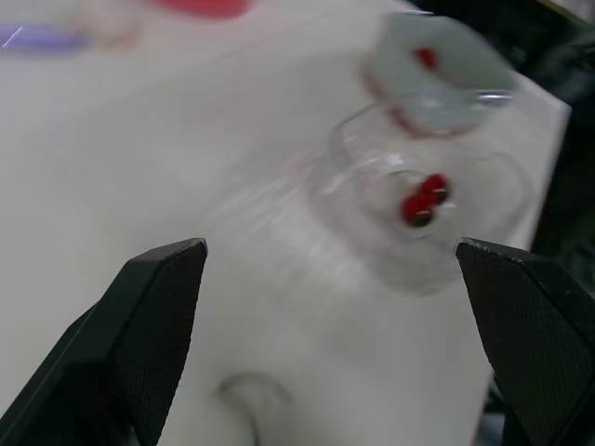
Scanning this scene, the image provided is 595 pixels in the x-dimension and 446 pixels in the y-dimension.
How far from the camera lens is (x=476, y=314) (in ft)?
0.298

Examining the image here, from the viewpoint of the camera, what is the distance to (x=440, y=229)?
0.350 m

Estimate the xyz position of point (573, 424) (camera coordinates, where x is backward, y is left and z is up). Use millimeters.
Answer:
(-61, -46, -34)

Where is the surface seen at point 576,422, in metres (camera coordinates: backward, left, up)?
(-0.061, -0.047, -0.033)

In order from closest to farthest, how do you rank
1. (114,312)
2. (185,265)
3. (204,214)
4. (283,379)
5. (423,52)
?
(114,312) < (185,265) < (283,379) < (204,214) < (423,52)

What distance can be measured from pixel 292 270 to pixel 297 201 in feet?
0.225

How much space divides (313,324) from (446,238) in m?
0.167

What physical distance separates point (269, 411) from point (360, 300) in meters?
0.106

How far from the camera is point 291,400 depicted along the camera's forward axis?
8.80 inches

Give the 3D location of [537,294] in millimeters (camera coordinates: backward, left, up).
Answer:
(-68, -45, -13)

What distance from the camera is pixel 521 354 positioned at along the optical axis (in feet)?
0.237

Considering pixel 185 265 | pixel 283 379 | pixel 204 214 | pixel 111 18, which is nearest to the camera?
pixel 185 265

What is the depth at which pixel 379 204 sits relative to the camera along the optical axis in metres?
0.348

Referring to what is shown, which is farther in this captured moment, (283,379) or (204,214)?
(204,214)

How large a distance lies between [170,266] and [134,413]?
2.7 centimetres

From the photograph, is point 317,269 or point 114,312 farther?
point 317,269

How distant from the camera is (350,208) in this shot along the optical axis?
0.334 meters

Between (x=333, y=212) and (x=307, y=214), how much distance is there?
2.5 centimetres

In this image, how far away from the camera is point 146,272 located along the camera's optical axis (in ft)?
0.231

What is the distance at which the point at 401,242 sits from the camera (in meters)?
0.329

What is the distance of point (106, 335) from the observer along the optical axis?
0.189ft

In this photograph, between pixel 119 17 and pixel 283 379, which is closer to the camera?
pixel 283 379

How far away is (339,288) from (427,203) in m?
0.117
